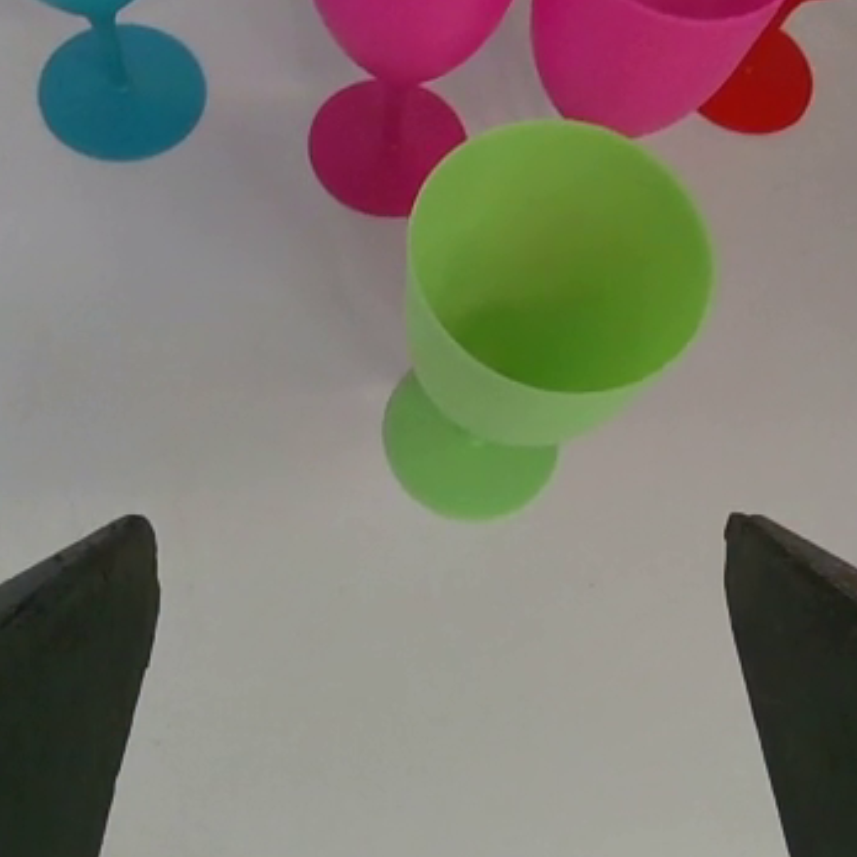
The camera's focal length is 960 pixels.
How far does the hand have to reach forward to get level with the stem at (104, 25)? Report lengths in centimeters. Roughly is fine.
Approx. 29 cm.
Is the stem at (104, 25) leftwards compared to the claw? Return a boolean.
True
